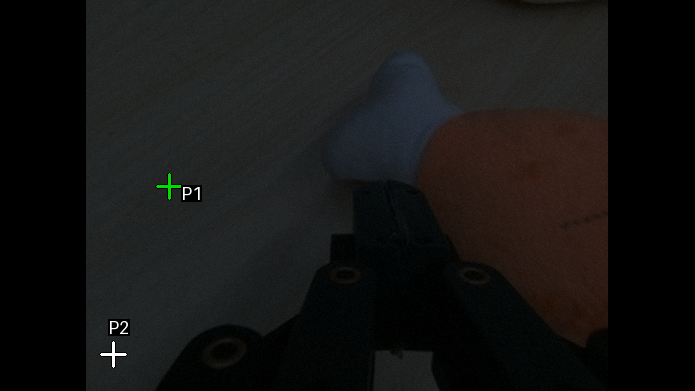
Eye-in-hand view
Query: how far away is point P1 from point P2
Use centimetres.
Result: Roughly 5.9 cm.
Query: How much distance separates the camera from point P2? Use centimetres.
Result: Roughly 12.4 cm.
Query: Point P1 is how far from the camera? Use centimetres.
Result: Roughly 14.6 cm.
